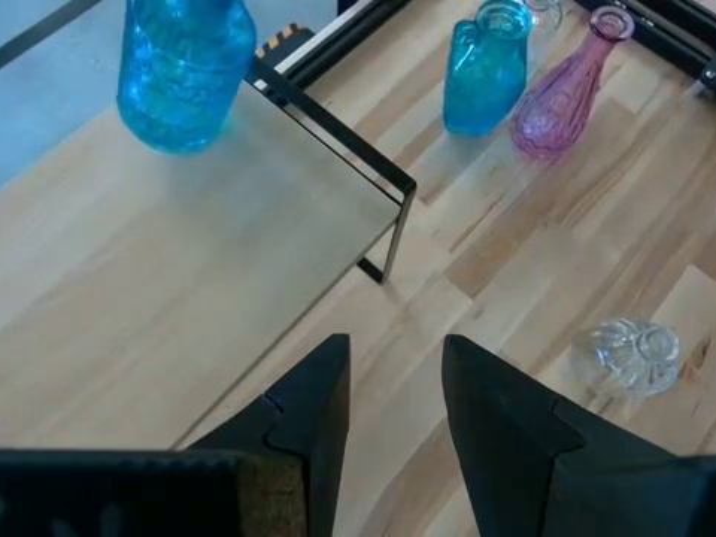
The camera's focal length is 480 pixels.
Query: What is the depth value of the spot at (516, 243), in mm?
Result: 464 millimetres
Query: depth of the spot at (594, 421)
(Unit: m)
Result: 0.067 metres
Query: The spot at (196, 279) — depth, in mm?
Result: 288 millimetres
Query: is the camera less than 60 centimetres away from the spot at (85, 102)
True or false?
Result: False
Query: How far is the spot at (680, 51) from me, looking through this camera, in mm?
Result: 536 millimetres
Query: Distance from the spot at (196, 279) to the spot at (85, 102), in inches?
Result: 58.6 inches
